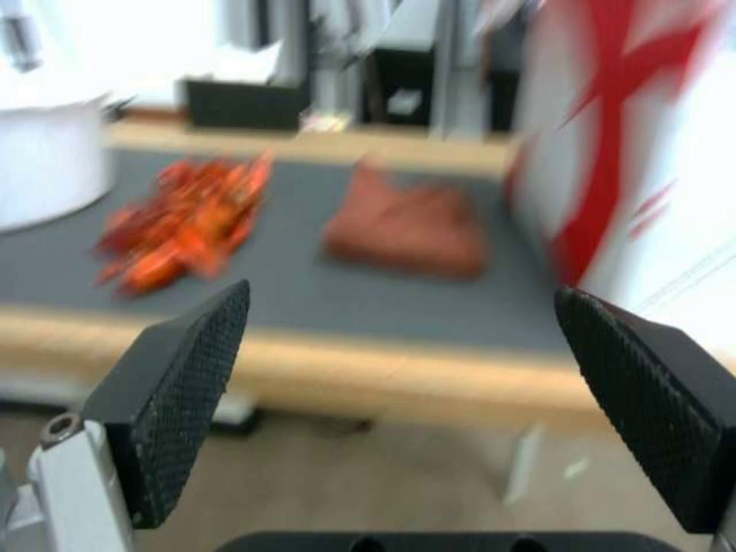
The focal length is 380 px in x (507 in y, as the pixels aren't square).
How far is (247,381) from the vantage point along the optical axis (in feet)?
0.813

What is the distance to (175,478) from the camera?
0.080m

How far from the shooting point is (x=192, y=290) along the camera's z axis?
0.306 meters

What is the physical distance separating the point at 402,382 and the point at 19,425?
1.469 m

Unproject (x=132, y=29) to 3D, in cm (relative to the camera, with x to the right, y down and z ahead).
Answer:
(-54.7, -43.2, 85.6)

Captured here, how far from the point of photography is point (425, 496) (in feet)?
3.449

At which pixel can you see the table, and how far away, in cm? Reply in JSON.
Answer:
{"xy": [429, 386], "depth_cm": 23.9}

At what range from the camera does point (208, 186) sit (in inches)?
16.05

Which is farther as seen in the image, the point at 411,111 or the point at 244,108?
the point at 411,111

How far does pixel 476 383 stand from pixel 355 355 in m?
0.081

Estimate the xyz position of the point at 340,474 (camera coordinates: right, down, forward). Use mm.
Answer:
(-81, 435, 1095)

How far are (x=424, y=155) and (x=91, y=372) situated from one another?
564mm

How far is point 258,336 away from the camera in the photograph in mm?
265

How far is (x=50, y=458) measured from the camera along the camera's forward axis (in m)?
0.061

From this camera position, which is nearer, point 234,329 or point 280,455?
point 234,329

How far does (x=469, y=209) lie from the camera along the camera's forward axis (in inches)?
18.70

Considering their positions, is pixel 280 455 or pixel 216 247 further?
pixel 280 455

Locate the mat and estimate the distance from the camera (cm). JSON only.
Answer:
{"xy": [307, 295], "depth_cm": 30.8}

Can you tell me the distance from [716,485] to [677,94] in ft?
0.715
